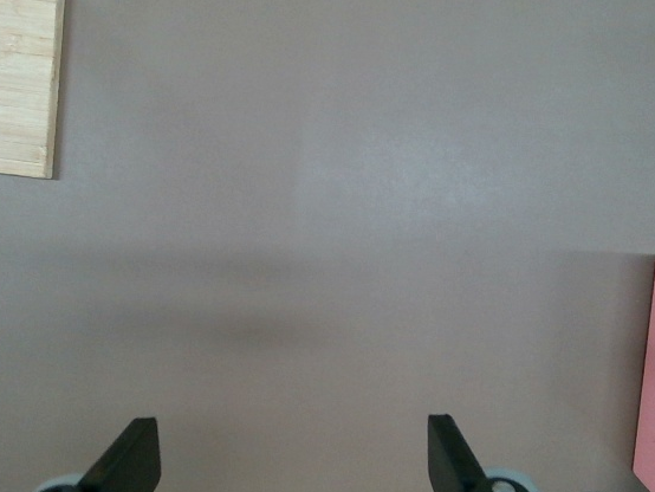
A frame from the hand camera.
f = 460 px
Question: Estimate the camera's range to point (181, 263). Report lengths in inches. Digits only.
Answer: 24.1

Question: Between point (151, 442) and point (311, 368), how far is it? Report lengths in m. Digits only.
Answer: 0.482

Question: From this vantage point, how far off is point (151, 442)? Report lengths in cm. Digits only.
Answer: 14.6

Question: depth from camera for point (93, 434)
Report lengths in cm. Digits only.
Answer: 63.2

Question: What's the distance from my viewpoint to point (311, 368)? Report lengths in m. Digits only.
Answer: 0.615

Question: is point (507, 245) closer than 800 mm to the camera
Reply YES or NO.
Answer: YES

